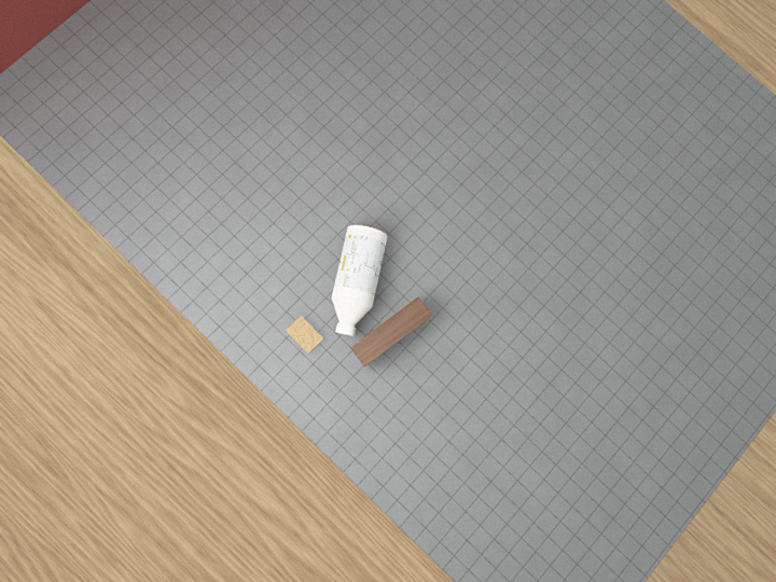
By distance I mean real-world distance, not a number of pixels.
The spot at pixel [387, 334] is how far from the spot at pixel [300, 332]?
About 5.8 in
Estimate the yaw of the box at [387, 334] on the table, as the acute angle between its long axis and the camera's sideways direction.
About 37°
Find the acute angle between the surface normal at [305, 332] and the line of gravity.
About 0°
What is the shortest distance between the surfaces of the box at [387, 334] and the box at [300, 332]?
About 1.8 in
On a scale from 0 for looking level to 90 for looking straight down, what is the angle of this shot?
About 81°
